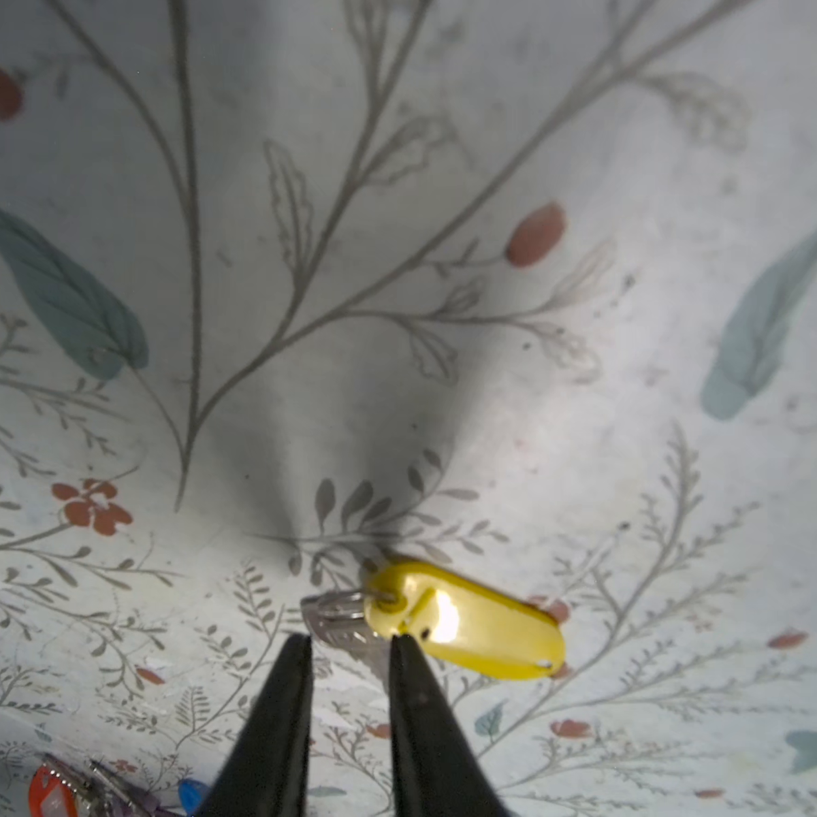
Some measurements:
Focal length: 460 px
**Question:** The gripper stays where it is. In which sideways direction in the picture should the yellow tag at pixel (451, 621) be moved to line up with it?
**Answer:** left

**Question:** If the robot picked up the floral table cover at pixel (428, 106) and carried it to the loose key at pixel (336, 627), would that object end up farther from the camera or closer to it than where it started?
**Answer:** farther

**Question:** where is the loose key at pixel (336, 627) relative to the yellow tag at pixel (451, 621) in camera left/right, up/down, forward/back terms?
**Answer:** left 0.026 meters, then down 0.008 meters, then forward 0.015 meters

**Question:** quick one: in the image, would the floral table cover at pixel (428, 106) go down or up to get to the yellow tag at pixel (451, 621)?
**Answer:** down

